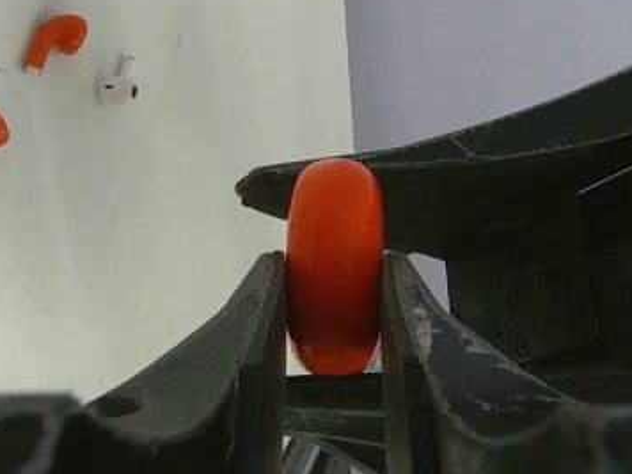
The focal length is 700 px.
- Euclidean distance the spot at (238, 332) to the spot at (400, 373) (mm): 26
- d_depth(the spot at (393, 132), the spot at (400, 373)) (mm): 693
- farther from viewpoint the spot at (238, 332) vs the spot at (123, 249): spot at (123, 249)
- distance the spot at (606, 146) to the spot at (123, 249) (mm): 221
